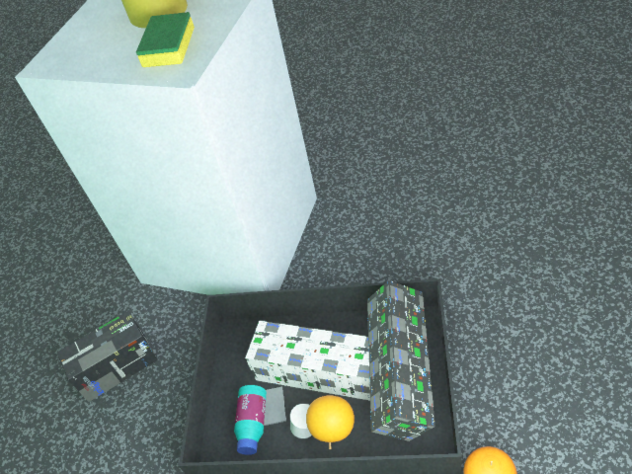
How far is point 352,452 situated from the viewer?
0.970 metres

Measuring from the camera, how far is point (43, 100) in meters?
0.915

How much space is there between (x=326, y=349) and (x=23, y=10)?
1731 mm

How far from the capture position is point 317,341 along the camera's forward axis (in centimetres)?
101.8

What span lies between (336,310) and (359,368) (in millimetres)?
178

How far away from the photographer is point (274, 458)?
3.227 feet

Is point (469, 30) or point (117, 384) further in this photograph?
point (469, 30)

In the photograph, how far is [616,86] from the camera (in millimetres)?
1411

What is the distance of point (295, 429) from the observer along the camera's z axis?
3.173 feet

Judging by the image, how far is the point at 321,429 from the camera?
0.907 m

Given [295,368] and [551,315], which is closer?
[295,368]

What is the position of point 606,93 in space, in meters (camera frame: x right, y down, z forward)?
(0.634, -0.313, 1.401)

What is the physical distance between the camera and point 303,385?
1.042m

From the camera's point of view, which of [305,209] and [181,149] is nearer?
[181,149]

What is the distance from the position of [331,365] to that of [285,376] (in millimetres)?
91

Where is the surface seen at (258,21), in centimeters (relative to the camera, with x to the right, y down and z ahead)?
(-8.7, -32.3, 96.2)

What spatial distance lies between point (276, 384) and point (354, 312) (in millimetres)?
186
